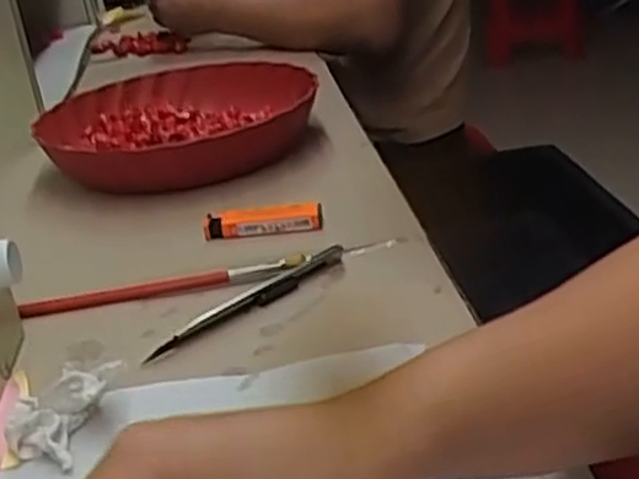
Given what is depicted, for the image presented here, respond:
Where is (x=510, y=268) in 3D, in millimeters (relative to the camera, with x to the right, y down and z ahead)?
(260, 39, 1173)

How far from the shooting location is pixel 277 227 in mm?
584

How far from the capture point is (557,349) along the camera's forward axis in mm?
293

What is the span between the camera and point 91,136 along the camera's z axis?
77.5cm

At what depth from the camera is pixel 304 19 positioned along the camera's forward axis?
111.2 centimetres

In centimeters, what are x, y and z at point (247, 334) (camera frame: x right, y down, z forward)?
(-3.9, 5.2, 46.8)

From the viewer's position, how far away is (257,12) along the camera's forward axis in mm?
1099

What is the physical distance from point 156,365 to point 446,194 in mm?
704

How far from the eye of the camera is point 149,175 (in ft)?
2.212

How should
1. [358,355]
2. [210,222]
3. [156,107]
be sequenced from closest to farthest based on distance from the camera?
[358,355], [210,222], [156,107]

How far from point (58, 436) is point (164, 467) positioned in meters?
0.187

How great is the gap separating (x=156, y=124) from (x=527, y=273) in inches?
24.99

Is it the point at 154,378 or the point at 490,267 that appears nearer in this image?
the point at 154,378

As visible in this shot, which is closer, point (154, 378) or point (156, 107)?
point (154, 378)

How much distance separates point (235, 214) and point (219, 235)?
0.88 inches

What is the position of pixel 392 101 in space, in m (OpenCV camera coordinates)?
(0.096, -0.181, 1.129)

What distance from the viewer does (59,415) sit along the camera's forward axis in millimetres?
399

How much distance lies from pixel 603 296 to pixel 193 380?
21.1 cm

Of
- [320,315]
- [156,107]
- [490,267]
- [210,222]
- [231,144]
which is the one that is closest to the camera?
[320,315]

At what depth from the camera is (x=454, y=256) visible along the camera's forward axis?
1.138 m

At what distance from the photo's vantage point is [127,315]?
0.507m

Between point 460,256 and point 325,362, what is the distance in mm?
727
